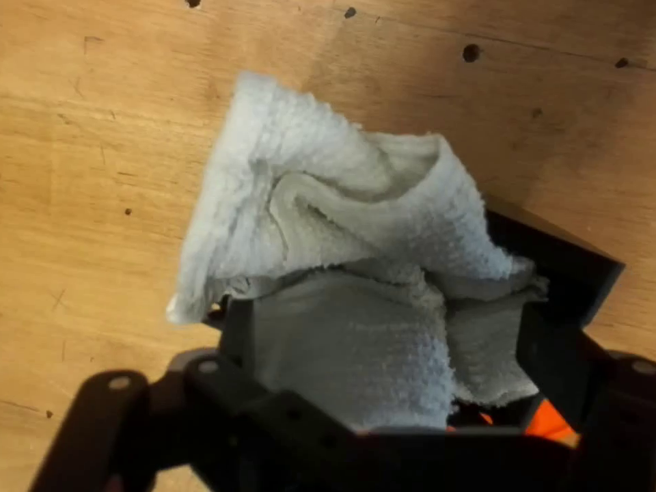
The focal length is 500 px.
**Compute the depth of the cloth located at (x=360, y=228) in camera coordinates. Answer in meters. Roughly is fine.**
0.15

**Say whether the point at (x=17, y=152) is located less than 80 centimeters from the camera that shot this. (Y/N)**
Y.

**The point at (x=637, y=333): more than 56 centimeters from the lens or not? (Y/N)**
N.

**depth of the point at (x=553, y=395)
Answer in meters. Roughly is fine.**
0.14

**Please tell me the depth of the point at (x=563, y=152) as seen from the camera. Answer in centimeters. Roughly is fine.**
29

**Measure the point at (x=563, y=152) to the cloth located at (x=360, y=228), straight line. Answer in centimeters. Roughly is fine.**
19

